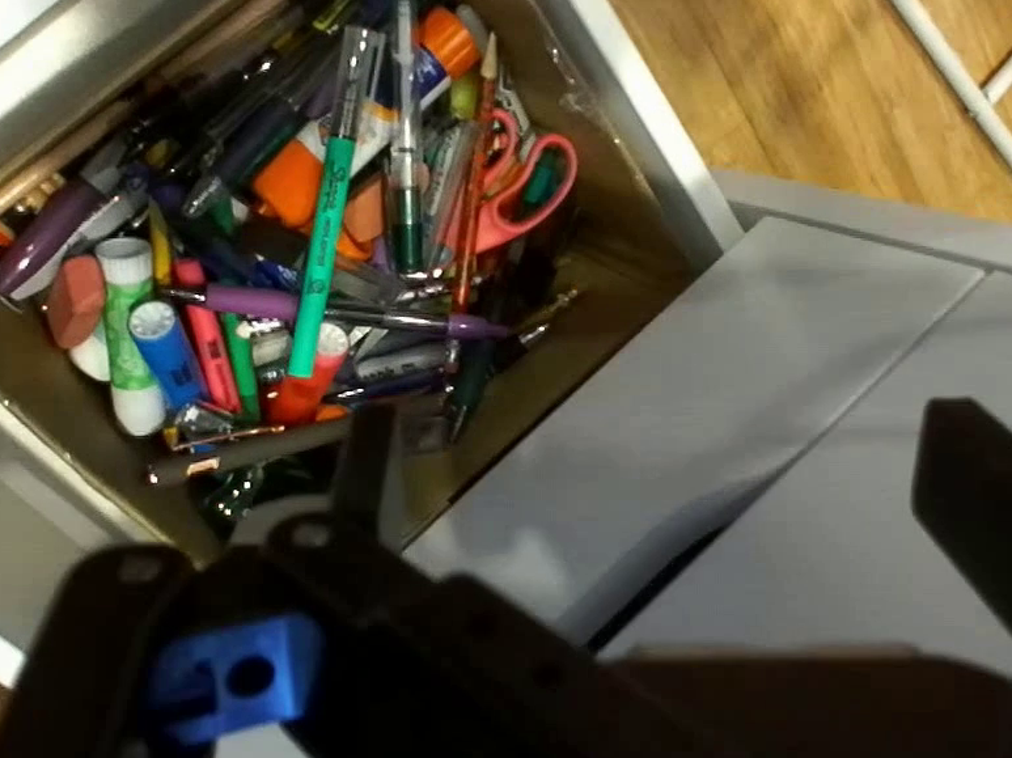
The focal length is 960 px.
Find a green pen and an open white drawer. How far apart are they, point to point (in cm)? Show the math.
Green pen: pixel (325, 242), depth ≈ 35.7 cm
Open white drawer: pixel (602, 49), depth ≈ 34.9 cm
Gap in the image plane ≈ 12.4 cm
Depth gap = 35.7 - 34.9 = 0.8 cm
Distance = sqrt(gap in the image plane^2 + depth gap^2) = sqrt(12.4^2 + 0.8^2) = 12.4 cm
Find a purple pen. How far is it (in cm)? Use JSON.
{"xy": [252, 301], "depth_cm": 36.0}
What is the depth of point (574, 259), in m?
0.442
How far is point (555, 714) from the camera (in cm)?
7.9
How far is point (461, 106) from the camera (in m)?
0.396
